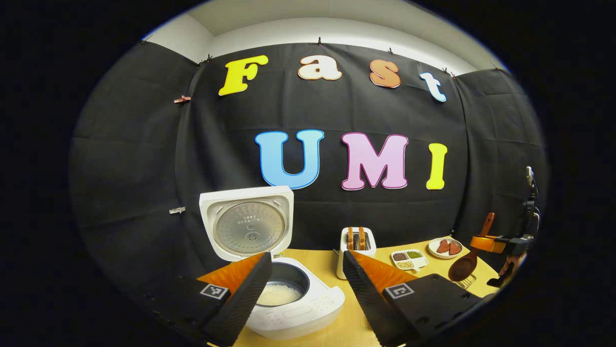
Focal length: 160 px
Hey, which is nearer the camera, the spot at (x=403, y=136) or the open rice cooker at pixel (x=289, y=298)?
open rice cooker at pixel (x=289, y=298)
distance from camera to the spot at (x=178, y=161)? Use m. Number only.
0.707
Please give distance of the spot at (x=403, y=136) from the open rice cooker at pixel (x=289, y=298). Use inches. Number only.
35.9
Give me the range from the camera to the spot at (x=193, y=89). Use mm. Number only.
706
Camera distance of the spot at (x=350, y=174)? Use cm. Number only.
73.7
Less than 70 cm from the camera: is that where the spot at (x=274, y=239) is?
yes
